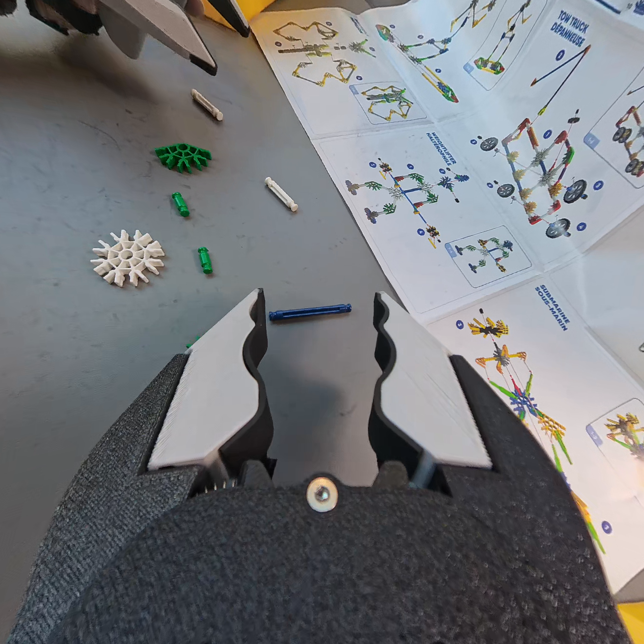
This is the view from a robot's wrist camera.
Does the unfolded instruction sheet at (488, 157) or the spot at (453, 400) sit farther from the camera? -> the unfolded instruction sheet at (488, 157)
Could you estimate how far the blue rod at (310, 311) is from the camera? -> 17.7 centimeters
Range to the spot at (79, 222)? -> 17.2 centimeters
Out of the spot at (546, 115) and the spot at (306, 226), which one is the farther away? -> the spot at (546, 115)
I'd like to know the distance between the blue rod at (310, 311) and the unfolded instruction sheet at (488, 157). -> 25.7 centimeters
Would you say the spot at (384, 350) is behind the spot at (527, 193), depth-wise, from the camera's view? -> nope
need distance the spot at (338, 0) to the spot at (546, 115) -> 29.3 centimeters
